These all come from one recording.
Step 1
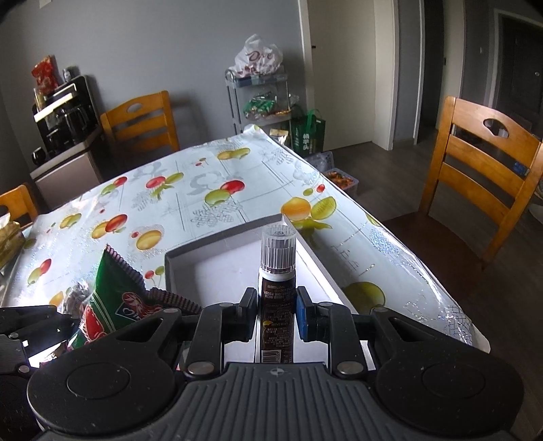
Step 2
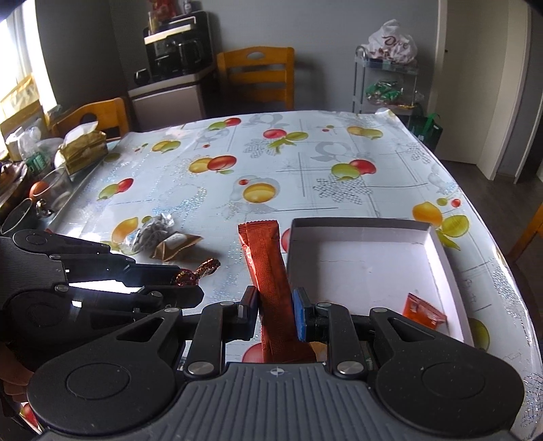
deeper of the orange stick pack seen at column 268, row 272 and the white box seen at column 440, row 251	the white box
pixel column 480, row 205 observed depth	1.446 metres
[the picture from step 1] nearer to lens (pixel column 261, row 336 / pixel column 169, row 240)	pixel column 261, row 336
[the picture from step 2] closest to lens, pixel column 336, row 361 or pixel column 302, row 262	pixel column 336, row 361
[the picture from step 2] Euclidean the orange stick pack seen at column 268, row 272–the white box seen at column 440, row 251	0.236 metres
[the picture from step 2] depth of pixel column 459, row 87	1.315 metres
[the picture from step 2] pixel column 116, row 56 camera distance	1.101 metres
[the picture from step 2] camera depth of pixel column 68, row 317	0.084 metres
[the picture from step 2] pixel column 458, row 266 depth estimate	0.279 metres
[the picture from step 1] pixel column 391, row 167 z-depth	1.983 metres
